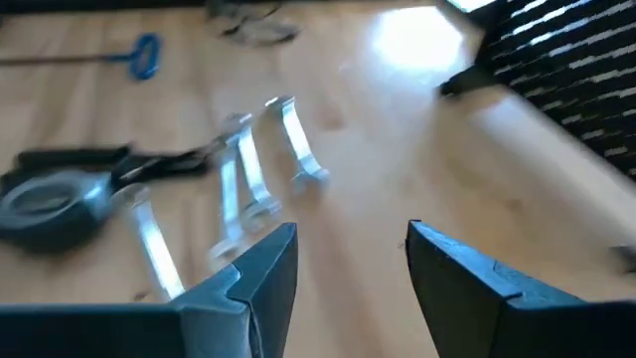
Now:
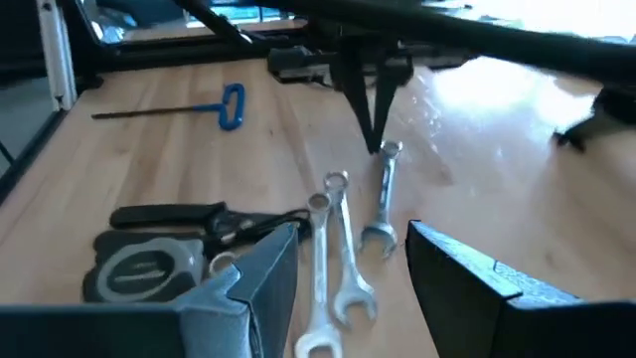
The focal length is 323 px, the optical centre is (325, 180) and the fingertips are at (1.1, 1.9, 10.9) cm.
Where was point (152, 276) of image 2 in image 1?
[55, 203]
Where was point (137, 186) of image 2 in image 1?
[44, 131]
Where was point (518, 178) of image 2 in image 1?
[402, 125]
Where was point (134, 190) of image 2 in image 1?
[41, 134]
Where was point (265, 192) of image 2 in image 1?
[173, 135]
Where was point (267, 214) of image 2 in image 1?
[173, 152]
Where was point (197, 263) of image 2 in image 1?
[100, 192]
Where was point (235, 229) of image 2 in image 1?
[141, 165]
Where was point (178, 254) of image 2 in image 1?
[81, 184]
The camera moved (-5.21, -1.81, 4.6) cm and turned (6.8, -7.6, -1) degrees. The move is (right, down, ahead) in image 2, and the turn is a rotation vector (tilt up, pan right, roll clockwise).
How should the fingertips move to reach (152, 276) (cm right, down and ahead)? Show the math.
Same point in image 1: (55, 203)
Lens distortion: small
Without the rotation = (55, 203) rotated by (-6.8, 7.6, 1) degrees = (117, 234)
Shift in y = 234 - 276 = -42 px
Pixels from centre = 234 - 180 = 54 px
Depth = (focal length * move down - pixels from centre * move ahead) / shift = (323 * (-1.81) - 54 * 4.6) / (-42) = (-584.63 - 248.4) / (-42) = -833.03 / (-42) = 19.8 cm
Right of the camera = (x - centre x) * depth / focal length = (152 - 325) * 19.8 / 323 = -10.6 cm
Down from the camera = (y - centre y) * depth / focal length = (276 - 180) * 19.8 / 323 = 5.9 cm
From the fingertips = (right, down, depth) - fingertips = (-10.6, 5.9, 19.8) - (1.1, 1.9, 10.9) = (-11.7, 4.0, 8.9) cm
Between the fingers? no
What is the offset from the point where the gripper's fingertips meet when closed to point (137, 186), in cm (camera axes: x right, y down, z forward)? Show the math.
Same point in image 1: (44, 131)
Lens distortion: small, but the shift is too small to rely on once the turn is undone
Depth by eye ≈ 29.9 cm
Right of the camera = (x - centre x) * depth / focal length = (137 - 325) * 29.9 / 323 = -17.4 cm
Down from the camera = (y - centre y) * depth / focal length = (186 - 180) * 29.9 / 323 = 0.6 cm
From the fingertips = (right, down, depth) - fingertips = (-17.4, 0.6, 29.9) - (1.1, 1.9, 10.9) = (-18.5, -1.3, 19.0) cm
Between the fingers? no
